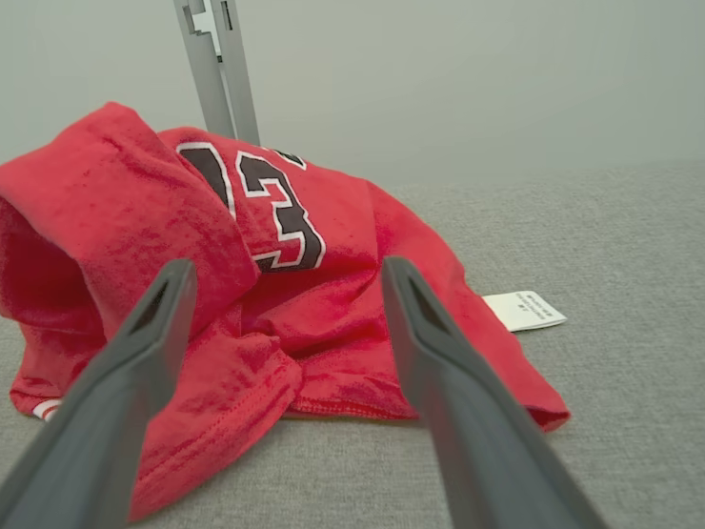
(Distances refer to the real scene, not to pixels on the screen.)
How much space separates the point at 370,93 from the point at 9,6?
51.8 centimetres

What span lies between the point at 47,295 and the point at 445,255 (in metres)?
0.195

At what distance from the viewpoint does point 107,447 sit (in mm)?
66

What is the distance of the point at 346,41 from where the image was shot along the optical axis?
0.610m

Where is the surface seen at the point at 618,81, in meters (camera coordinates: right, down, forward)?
(0.345, -0.241, 0.662)

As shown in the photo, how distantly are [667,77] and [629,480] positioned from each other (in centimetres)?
64.3

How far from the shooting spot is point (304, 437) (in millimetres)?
210

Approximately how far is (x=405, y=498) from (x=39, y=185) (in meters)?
0.177

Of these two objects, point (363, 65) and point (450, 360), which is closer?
point (450, 360)

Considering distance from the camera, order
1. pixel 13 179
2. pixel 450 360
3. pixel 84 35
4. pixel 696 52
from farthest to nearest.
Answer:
1. pixel 696 52
2. pixel 84 35
3. pixel 13 179
4. pixel 450 360

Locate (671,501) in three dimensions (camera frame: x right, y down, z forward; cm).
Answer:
(11.3, 8.5, 19.1)

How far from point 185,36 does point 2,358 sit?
509mm

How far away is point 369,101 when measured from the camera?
0.659m

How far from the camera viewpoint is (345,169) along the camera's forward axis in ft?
2.355

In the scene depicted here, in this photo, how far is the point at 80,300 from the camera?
18.8 cm

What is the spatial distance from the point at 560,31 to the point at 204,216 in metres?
0.612

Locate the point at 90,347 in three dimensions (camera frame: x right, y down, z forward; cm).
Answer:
(-11.9, 3.8, 20.1)

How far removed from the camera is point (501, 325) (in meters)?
0.250

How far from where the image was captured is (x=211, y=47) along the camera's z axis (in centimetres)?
61.1

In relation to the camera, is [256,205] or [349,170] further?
[349,170]

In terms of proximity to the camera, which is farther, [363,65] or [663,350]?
[363,65]

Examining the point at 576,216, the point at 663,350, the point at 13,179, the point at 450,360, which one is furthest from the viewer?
the point at 576,216

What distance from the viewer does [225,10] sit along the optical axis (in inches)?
22.74
